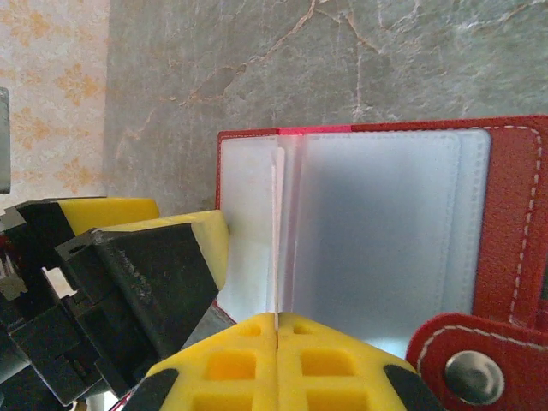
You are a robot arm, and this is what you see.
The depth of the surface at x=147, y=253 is 0.13 meters.
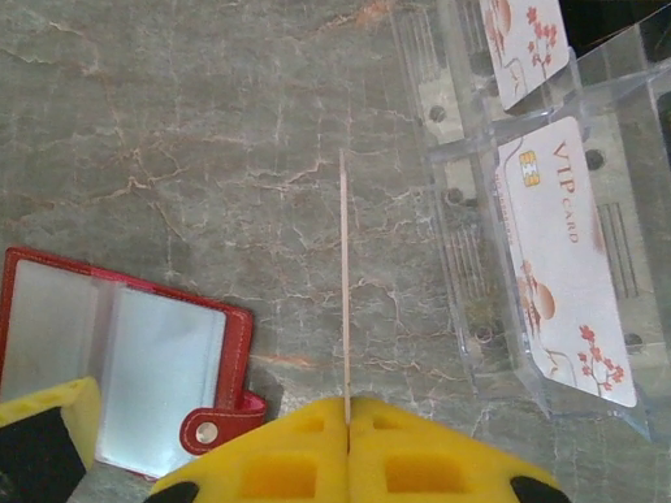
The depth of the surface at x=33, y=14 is 0.28 meters.
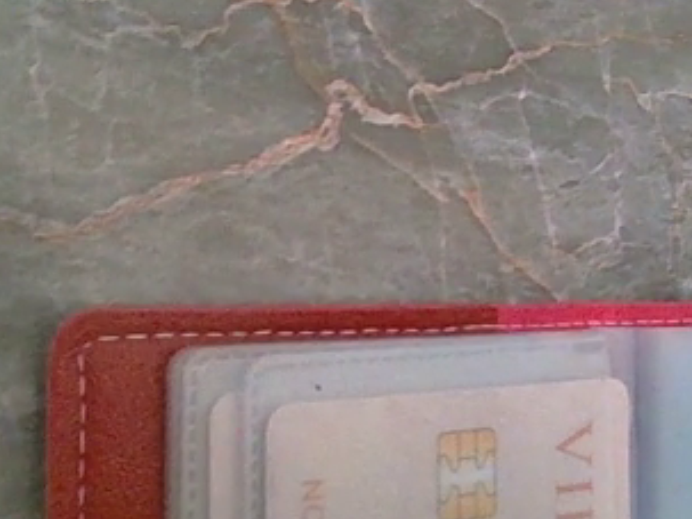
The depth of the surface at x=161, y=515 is 0.10 meters.
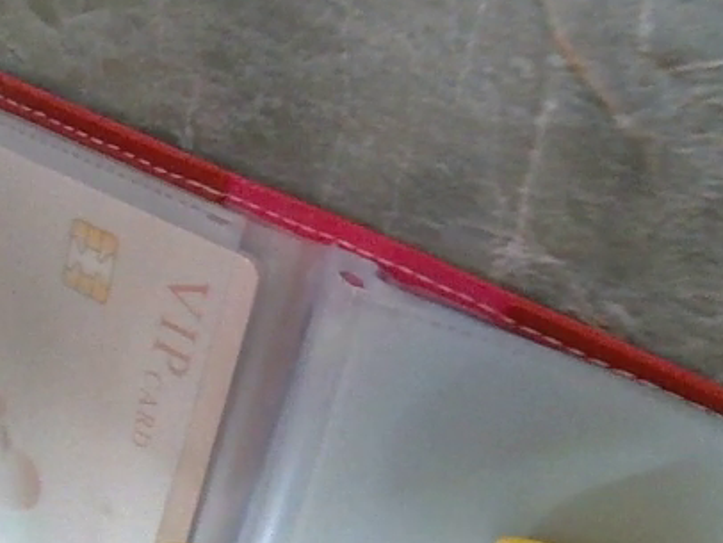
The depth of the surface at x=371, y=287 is 0.09 meters.
